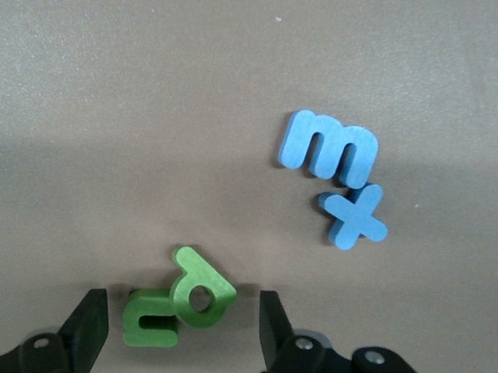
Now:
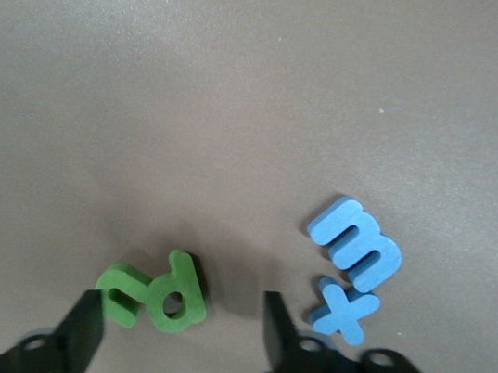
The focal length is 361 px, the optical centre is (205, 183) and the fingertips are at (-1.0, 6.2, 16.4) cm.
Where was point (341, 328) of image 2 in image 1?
[362, 231]
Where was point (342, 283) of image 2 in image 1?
[338, 190]
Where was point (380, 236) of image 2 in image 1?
[344, 128]
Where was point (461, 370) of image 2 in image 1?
[489, 207]
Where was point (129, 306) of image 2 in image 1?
[164, 325]
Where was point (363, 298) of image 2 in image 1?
[364, 192]
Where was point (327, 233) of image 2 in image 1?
[297, 153]
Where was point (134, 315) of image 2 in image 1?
[173, 332]
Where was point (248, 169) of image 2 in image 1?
[195, 140]
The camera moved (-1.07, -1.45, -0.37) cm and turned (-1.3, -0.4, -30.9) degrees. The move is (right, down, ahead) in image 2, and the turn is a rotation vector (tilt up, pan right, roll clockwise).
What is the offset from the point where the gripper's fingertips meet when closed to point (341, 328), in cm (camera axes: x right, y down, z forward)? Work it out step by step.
Same point in image 1: (362, 231)
Lens distortion: small
Corrected for the turn = (362, 231) rotated by (1.3, 0.4, 30.9) degrees = (319, 297)
Shift in y = 297 - 328 = -31 px
Pixels from centre = 297 - 183 = 114 px
Depth = (focal length × move down - pixels from centre × move ahead) / shift = (361 × (-1.45) - 114 × (-0.37)) / (-31) = (-523.45 - (-42.18)) / (-31) = -481.27 / (-31) = 15.5 cm
Right of the camera = (x - centre x) × depth / focal length = (341 - 205) × 15.5 / 361 = 5.8 cm
Down from the camera = (y - centre y) × depth / focal length = (328 - 183) × 15.5 / 361 = 6.2 cm
Offset = (right, down, depth) - fingertips = (5.8, 6.2, 15.5) - (-1.0, 6.2, 16.4) = (6.8, 0.0, -0.9) cm
Would closing now pinch that exact spot? no
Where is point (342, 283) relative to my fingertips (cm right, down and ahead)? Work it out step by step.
Same point in image 1: (338, 190)
Lens distortion: small
Corrected for the turn = (338, 190) rotated by (1.3, 0.4, 30.9) degrees = (320, 250)
Shift in y = 250 - 283 = -33 px
Pixels from centre = 250 - 183 = 67 px
Depth = (focal length × move down - pixels from centre × move ahead) / shift = (361 × (-1.45) - 67 × (-0.37)) / (-33) = (-523.45 - (-24.79)) / (-33) = -498.66 / (-33) = 15.1 cm
Right of the camera = (x - centre x) × depth / focal length = (342 - 205) × 15.1 / 361 = 5.7 cm
Down from the camera = (y - centre y) × depth / focal length = (283 - 183) × 15.1 / 361 = 4.2 cm
Offset = (right, down, depth) - fingertips = (5.7, 4.2, 15.1) - (-1.0, 6.2, 16.4) = (6.7, -2.0, -1.3) cm
Would closing now pinch that exact spot? no
